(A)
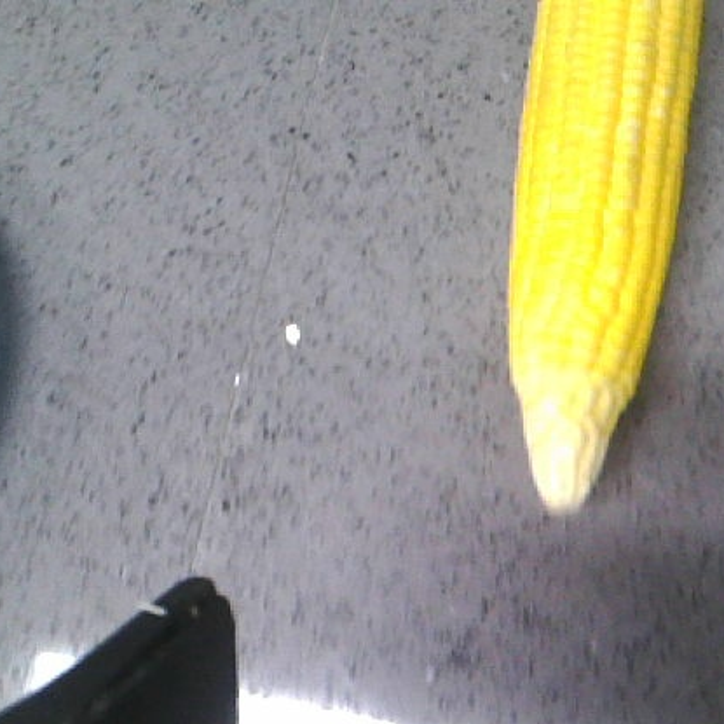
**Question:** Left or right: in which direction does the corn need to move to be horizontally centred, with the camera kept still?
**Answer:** Left

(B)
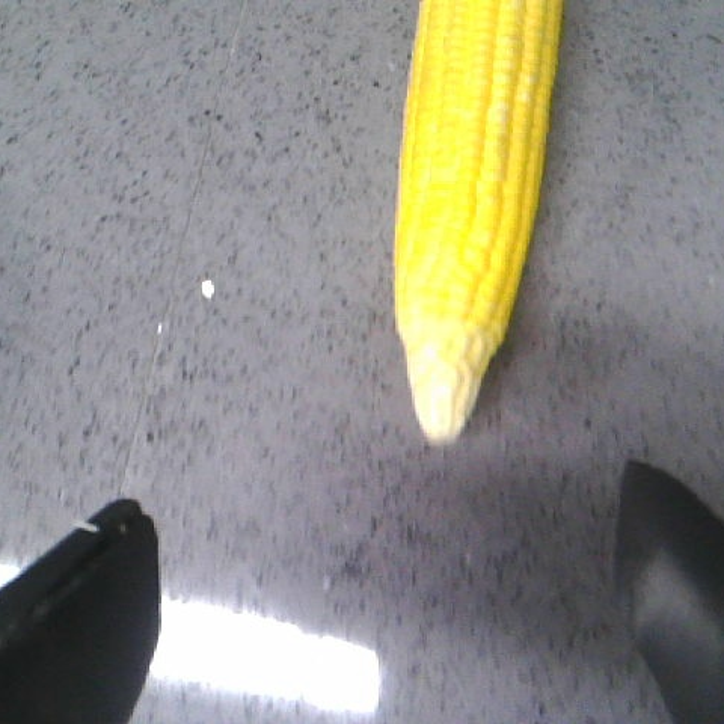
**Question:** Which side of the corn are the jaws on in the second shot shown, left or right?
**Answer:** Left

